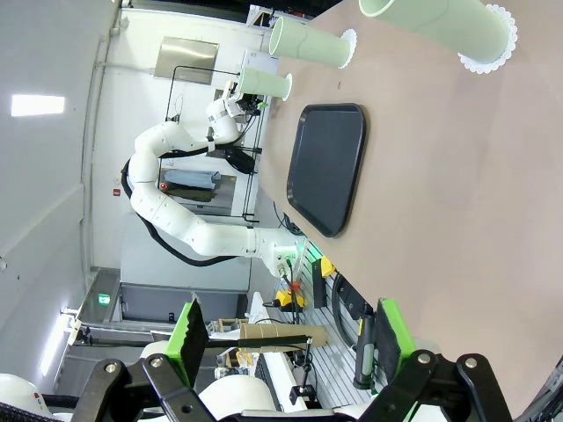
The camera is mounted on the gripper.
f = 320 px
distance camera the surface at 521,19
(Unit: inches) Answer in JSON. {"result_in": 8.9}
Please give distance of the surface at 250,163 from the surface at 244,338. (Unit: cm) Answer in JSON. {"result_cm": 356.2}
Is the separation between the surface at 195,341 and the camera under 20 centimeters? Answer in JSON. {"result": true}
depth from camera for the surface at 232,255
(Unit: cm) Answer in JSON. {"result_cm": 111.3}
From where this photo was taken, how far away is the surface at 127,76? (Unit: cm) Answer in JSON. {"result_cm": 364.8}
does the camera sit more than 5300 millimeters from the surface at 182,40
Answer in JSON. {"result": false}
